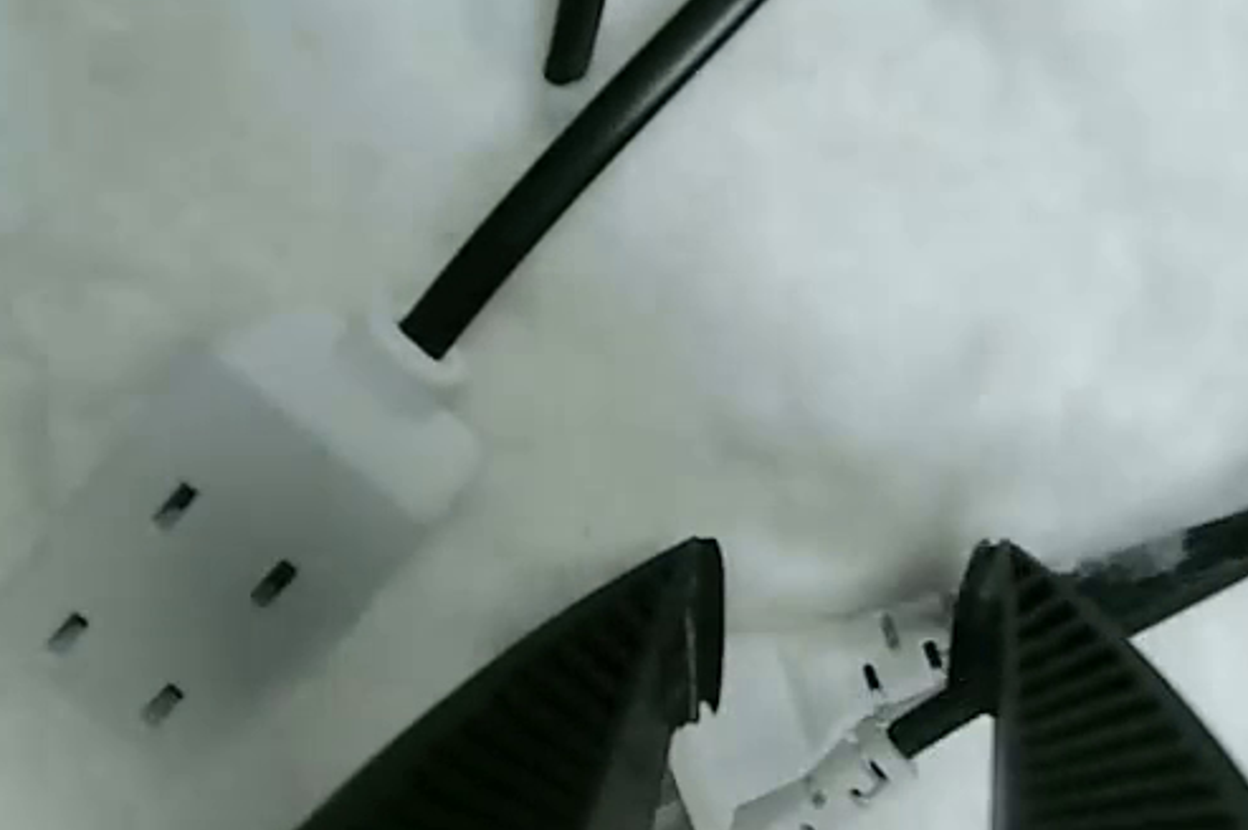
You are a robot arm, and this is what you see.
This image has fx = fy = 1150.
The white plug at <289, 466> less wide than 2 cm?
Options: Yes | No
No
